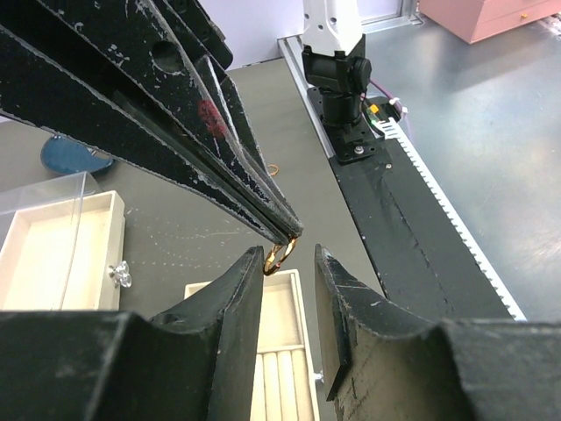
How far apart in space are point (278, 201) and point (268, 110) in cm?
52.5

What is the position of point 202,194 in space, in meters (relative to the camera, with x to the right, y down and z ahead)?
(-0.028, -0.006, 0.117)

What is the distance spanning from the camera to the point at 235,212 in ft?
0.406

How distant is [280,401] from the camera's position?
0.327 meters

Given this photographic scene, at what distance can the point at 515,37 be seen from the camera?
2.190ft

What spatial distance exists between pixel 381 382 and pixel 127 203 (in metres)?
0.539

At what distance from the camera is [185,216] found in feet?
1.627

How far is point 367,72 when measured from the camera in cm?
47.0

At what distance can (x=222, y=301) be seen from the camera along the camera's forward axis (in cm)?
8.8

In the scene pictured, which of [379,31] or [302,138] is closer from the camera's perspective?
[302,138]

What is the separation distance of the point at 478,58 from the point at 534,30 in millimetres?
153

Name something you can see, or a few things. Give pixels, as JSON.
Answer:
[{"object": "small gold-coloured metal ring", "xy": [278, 258]}]

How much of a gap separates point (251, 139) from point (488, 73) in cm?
63.6

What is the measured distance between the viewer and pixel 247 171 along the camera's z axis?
11.9 centimetres

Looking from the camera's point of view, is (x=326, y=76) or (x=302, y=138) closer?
(x=326, y=76)

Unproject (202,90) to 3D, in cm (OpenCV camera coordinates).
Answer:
(-2.5, -3.6, 10.3)

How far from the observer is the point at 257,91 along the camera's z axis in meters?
0.663

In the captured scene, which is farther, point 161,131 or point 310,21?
point 310,21
